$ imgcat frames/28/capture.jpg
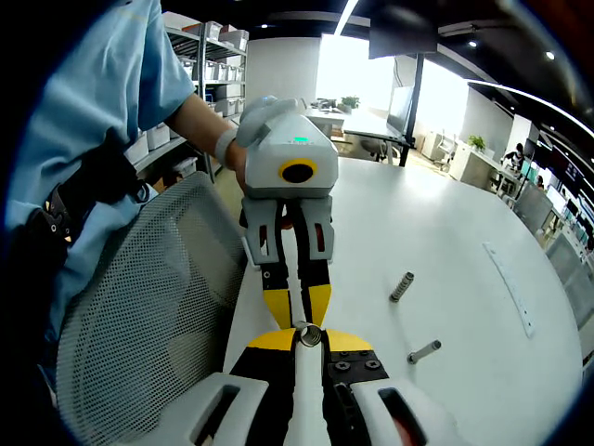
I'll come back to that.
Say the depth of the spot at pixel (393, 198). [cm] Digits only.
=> 49.4
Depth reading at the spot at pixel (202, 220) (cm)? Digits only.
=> 26.9
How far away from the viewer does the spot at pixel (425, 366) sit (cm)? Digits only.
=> 18.2
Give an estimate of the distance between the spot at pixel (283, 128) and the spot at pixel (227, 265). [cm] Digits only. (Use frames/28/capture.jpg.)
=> 25.1
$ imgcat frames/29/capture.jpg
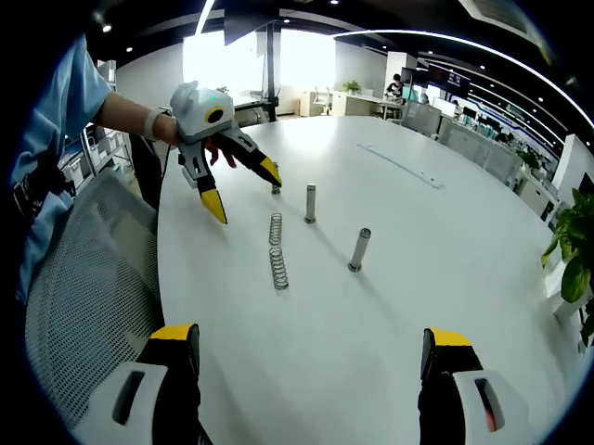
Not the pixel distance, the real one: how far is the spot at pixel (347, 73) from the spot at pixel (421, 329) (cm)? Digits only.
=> 559.1
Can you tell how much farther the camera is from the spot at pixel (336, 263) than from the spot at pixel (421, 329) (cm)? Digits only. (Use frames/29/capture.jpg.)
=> 6.6
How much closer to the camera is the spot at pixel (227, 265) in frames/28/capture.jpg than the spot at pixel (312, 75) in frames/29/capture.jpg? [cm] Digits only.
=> 326.1
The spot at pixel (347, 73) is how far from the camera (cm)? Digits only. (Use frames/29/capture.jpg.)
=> 367.0
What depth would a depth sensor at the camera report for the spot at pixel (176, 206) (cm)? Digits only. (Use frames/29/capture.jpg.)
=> 32.2
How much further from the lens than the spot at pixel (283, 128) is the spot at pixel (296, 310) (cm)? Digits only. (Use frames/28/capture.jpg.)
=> 13.1
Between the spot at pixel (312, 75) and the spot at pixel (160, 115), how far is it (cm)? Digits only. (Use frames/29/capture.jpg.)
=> 500.0
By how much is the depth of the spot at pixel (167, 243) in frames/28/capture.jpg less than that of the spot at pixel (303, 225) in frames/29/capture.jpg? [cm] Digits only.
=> 7.2
